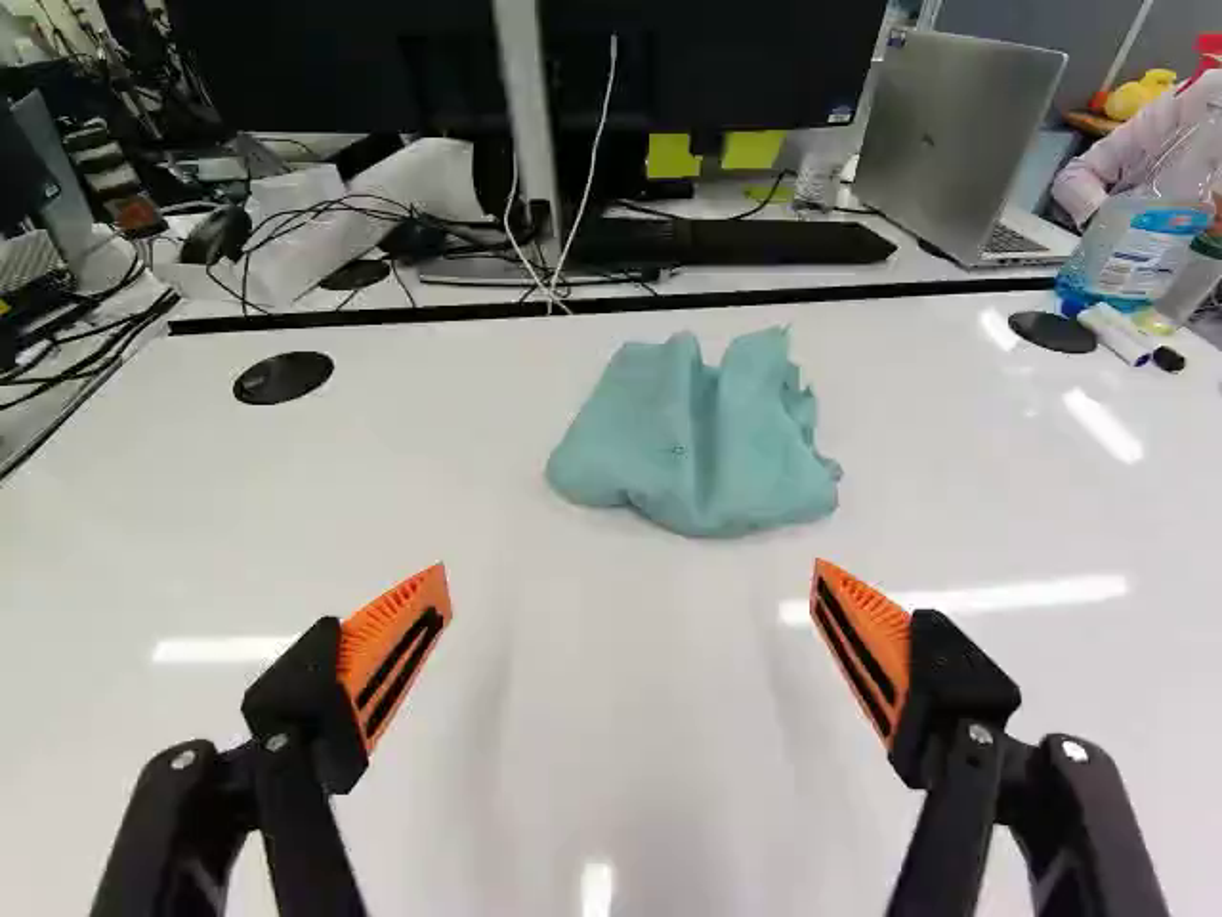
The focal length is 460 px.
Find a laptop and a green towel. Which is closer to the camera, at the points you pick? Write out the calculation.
Laptop: at (965, 142), depth ≈ 56.2 cm
Green towel: at (692, 444), depth ≈ 34.1 cm
Compare the depths: 34.1 < 56.2
Answer: green towel
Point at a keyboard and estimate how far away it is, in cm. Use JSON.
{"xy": [734, 243], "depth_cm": 60.6}
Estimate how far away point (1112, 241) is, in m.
0.498
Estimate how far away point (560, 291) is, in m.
0.557
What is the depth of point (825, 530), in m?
0.322
